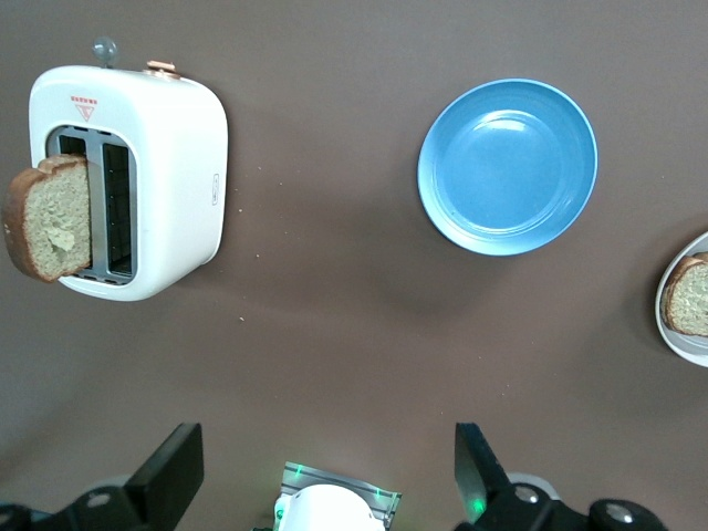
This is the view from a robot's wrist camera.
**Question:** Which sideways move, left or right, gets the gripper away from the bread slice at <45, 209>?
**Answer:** right

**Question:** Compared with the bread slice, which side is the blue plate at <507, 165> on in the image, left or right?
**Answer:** right

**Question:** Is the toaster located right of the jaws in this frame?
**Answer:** Nope.

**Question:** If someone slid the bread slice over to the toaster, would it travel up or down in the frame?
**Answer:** up

